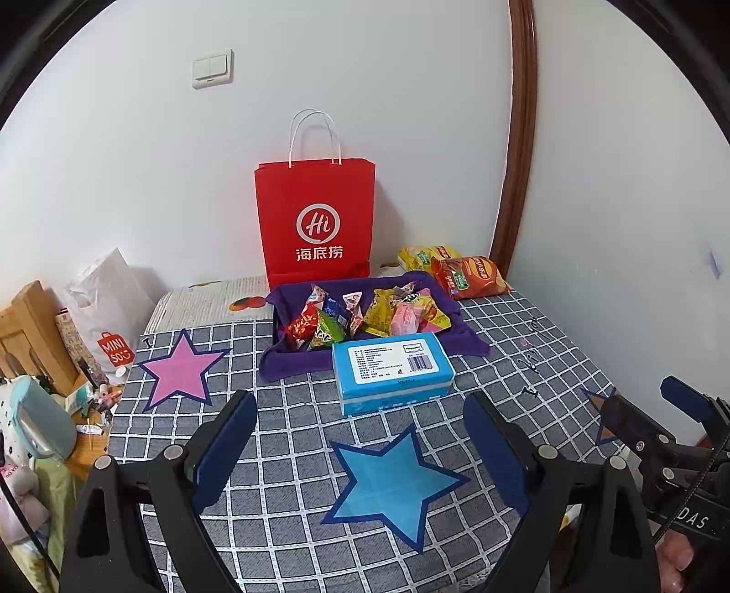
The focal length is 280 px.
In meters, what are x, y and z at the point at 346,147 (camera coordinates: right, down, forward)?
(-0.029, -0.377, 0.545)

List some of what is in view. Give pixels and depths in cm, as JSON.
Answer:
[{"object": "snack tray", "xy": [287, 360], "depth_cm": 39.8}, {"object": "counter", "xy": [524, 378], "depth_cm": 41.0}, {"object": "blue box", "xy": [392, 372], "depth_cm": 35.5}]

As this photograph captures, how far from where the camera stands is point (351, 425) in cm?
34.9

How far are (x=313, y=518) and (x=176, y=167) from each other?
67.6 centimetres

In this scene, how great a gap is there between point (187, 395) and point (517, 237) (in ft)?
3.054

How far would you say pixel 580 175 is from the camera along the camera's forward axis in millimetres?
468

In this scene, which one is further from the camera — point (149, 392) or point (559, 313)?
point (559, 313)

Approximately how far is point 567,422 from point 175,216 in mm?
867

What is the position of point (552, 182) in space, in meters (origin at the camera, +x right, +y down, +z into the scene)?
(0.524, -0.365, 0.565)

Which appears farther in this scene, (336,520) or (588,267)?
(588,267)

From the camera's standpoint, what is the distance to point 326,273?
58.8 centimetres

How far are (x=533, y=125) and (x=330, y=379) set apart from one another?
2.769ft

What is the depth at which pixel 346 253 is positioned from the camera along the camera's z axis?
0.572 meters

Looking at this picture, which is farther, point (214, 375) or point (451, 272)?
point (451, 272)

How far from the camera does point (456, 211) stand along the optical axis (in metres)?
0.721

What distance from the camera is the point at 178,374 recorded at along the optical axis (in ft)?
1.285

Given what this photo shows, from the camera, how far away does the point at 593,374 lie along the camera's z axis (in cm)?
40.7

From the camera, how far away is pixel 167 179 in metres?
0.456
